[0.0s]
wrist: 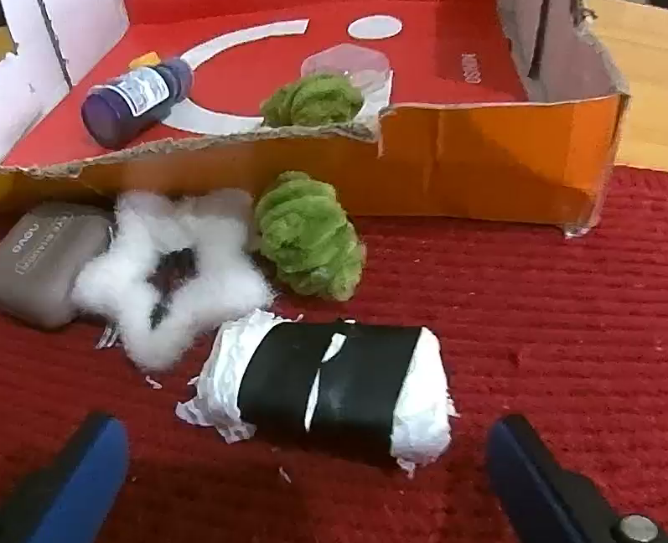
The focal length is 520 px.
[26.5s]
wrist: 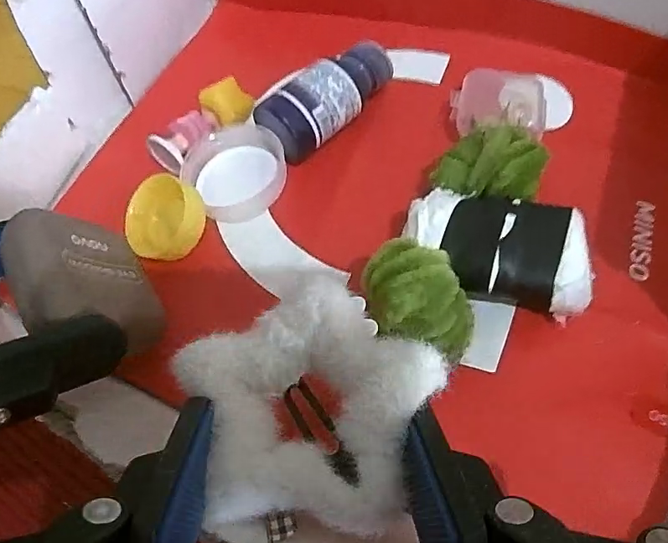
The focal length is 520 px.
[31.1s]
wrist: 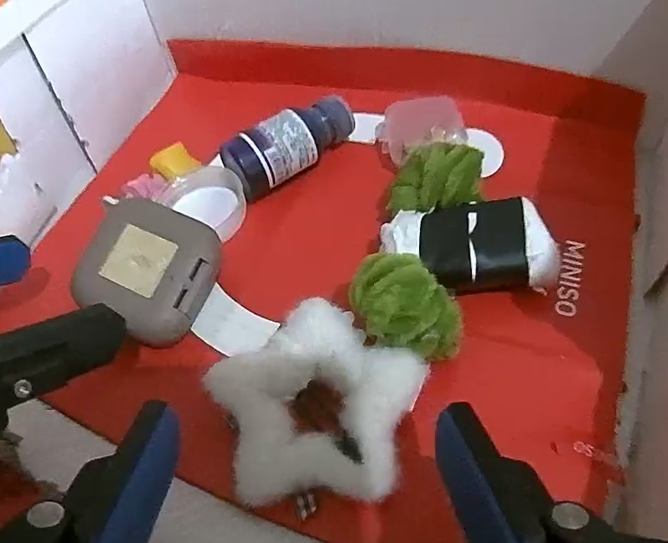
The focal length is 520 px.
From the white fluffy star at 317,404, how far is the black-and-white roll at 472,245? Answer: Close to 0.072 m.
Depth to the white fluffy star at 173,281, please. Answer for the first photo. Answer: Looks like 0.158 m.
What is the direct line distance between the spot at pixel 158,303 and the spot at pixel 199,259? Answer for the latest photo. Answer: The distance is about 0.021 m.
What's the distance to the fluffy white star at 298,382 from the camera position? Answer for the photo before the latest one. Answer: About 0.124 m.
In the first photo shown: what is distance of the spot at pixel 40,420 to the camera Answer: I'd say 0.136 m.
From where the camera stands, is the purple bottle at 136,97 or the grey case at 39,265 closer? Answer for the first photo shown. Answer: The grey case is closest.
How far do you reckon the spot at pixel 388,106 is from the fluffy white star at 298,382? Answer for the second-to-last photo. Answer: My estimate is 0.133 m.
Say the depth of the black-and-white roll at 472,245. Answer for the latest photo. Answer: That's 0.167 m.
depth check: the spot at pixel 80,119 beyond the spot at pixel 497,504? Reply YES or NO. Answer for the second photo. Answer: YES
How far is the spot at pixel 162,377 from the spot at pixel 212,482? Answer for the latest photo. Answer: About 0.045 m.
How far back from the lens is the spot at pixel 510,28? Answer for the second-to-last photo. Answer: About 0.208 m from the camera.
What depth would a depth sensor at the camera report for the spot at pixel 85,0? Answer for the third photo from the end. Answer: 0.280 m.
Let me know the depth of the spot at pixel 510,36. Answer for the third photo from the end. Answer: About 0.266 m from the camera.
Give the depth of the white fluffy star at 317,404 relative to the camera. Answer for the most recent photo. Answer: Maybe 0.153 m.
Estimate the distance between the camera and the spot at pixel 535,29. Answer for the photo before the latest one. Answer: Roughly 0.202 m from the viewpoint.
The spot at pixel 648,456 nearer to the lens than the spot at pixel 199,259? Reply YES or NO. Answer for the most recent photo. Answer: YES
